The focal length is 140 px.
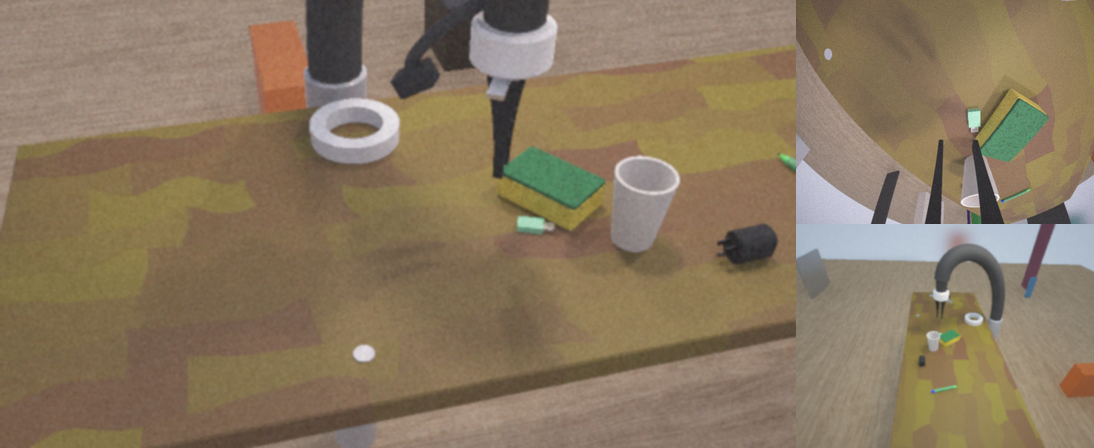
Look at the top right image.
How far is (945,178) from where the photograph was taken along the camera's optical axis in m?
0.313

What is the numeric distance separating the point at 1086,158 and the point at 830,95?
198.9 centimetres

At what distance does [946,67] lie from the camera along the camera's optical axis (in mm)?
175

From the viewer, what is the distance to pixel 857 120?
0.759 feet

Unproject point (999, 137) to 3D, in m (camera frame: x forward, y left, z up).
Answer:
(0.187, -0.078, -0.036)

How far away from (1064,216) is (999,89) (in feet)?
4.794

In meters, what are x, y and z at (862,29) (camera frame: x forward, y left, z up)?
(0.146, 0.112, 0.113)

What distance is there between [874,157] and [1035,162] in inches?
73.82

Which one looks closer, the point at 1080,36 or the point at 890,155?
the point at 1080,36

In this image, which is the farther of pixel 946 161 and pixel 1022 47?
pixel 946 161

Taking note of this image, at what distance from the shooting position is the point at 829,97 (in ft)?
3.909

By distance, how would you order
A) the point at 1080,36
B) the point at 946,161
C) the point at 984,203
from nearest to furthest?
the point at 984,203, the point at 1080,36, the point at 946,161

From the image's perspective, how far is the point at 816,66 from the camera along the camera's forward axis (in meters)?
0.171

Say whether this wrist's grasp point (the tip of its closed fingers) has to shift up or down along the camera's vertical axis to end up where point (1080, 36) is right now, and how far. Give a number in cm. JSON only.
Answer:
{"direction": "up", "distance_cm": 14.6}

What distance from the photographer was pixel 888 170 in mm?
1799

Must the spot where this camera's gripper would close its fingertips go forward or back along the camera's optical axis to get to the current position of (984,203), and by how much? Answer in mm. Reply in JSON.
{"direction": "back", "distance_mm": 50}

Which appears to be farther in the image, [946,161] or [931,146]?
[946,161]

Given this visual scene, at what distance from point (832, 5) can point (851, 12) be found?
4.6 cm

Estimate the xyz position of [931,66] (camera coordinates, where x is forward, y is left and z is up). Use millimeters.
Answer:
(175, 17, 59)

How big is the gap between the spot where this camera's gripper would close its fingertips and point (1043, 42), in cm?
17.6

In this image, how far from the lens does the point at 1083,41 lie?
12.7cm

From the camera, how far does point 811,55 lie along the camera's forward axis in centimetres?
15.9

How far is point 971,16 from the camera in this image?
0.138 meters

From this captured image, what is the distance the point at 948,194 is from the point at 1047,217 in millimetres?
1241

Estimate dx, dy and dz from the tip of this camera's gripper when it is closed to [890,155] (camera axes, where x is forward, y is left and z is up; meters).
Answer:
(0.159, 0.127, -0.066)

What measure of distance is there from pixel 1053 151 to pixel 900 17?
399mm

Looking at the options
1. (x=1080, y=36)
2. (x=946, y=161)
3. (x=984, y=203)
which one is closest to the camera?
(x=984, y=203)
